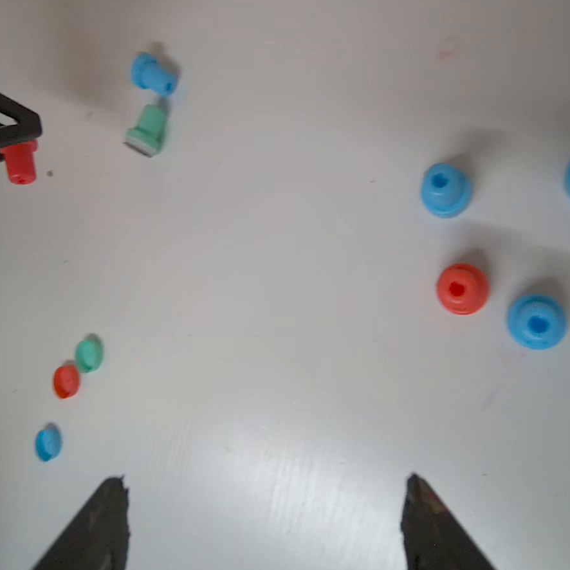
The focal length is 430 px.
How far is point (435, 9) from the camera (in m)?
0.25
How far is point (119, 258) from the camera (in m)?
0.35
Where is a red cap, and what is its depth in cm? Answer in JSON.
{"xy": [462, 290], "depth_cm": 22.8}
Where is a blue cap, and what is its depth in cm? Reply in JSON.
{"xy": [534, 316], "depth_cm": 21.2}
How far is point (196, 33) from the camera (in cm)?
32.7
